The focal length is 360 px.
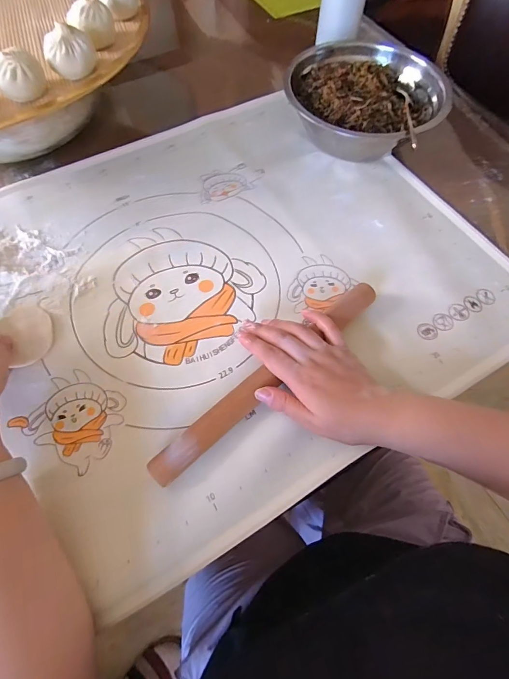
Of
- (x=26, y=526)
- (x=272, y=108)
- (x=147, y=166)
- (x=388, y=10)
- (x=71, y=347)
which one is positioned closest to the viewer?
(x=26, y=526)

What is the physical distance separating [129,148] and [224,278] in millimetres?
256

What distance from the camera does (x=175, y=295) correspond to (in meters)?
0.392

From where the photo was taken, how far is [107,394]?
343 millimetres

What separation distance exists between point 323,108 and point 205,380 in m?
0.374

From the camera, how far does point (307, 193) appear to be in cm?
45.2

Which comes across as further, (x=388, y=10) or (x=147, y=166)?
(x=388, y=10)

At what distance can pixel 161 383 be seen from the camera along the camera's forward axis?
34.8 centimetres

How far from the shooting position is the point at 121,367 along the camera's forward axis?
35.6 cm

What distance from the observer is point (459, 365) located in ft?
1.148

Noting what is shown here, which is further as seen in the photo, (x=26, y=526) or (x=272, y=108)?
(x=272, y=108)

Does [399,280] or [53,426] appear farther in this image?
[399,280]

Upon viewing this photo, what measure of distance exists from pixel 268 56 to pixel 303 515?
2.993ft

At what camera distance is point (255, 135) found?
507 millimetres

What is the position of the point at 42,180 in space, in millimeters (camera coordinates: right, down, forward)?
(-277, -208, 468)

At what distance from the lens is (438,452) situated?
0.278 metres

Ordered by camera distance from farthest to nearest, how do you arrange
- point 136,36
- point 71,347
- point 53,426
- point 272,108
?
point 272,108 → point 136,36 → point 71,347 → point 53,426

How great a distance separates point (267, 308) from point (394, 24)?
3.184 ft

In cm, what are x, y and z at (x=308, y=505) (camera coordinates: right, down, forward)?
(11.8, 36.2, 78.1)

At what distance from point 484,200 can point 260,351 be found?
0.369m

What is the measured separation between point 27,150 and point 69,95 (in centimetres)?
12.2

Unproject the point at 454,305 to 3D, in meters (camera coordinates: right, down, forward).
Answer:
(0.215, -0.037, 0.386)

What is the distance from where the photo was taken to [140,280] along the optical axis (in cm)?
40.0
